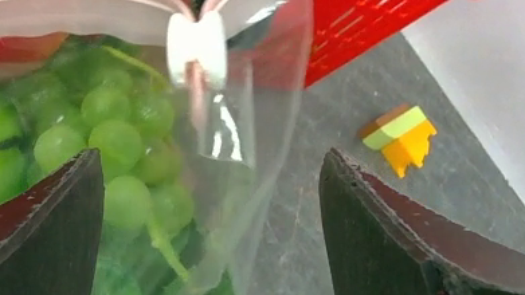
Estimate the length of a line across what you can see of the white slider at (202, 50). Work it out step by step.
Actual size ≈ 1.3 cm
Endpoints: (167, 50), (226, 50)
Size in the image = 226 - 167 = 59 px
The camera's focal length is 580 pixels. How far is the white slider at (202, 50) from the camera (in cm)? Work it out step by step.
Depth = focal length × actual size / size in the image = 580 × 1.3 / 59 = 12.8 cm
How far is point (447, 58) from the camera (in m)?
0.776
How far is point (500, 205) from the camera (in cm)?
69.6
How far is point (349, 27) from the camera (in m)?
0.502
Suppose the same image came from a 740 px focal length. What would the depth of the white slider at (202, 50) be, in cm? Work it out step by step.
Depth = focal length × actual size / size in the image = 740 × 1.3 / 59 = 16.3 cm
